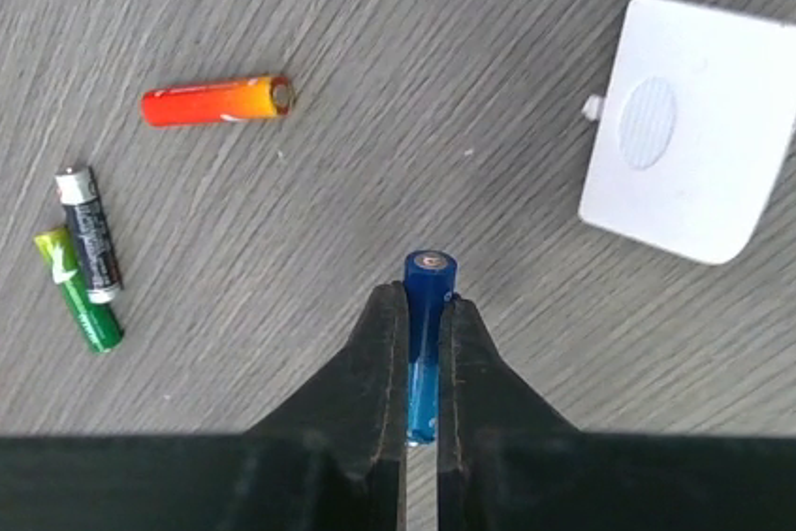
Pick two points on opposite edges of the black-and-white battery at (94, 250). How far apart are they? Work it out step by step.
Real size: about 4.3 cm
Endpoints: (70, 169), (110, 302)
Size in pixels = sqrt((110 - 70)^2 + (302 - 169)^2) = 139 px
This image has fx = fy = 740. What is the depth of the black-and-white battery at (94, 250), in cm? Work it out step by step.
Depth = focal length * real size / size in pixels = 740 * 4.3 / 139 = 22.9 cm
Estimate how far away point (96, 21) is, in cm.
20.2
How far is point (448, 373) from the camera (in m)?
0.106
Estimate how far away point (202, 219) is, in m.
0.211
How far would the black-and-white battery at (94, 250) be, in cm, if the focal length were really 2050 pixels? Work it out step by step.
Depth = focal length * real size / size in pixels = 2050 * 4.3 / 139 = 63.4 cm
